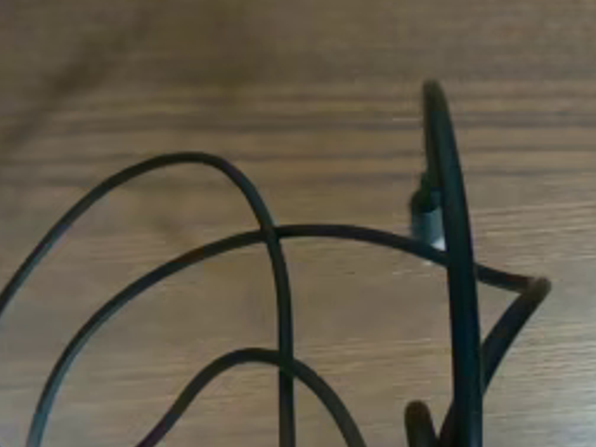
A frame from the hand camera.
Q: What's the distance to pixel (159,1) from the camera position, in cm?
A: 30.4 cm.
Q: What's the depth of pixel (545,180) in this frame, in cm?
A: 29.4 cm.
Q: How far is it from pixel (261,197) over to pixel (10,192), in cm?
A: 9.1 cm.
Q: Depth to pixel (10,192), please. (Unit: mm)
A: 312 mm.
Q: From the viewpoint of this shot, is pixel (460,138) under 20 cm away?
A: No.
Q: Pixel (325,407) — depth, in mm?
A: 305 mm.
